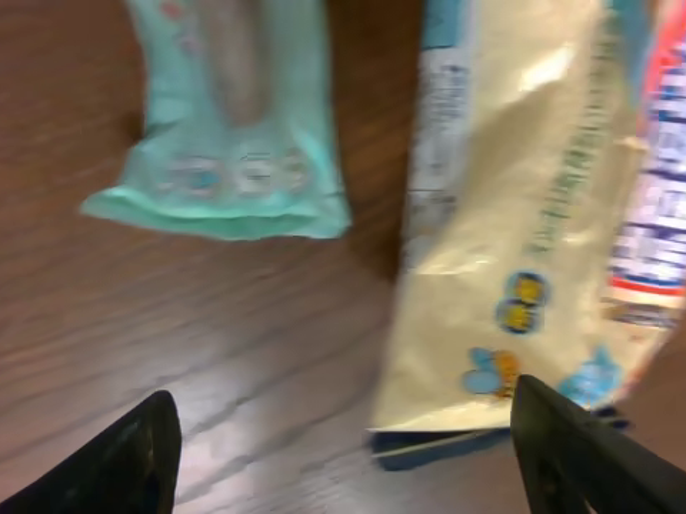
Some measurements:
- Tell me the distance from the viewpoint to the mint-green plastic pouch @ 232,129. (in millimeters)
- Around 131 millimeters.
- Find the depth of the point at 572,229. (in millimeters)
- Around 128 millimeters.
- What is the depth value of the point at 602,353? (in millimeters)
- Around 133 millimeters.
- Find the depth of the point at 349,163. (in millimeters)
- Around 171 millimeters.
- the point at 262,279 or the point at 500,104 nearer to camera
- The point at 500,104.
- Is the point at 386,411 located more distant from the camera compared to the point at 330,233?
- No.
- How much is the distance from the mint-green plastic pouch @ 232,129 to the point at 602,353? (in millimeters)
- Around 124 millimeters.
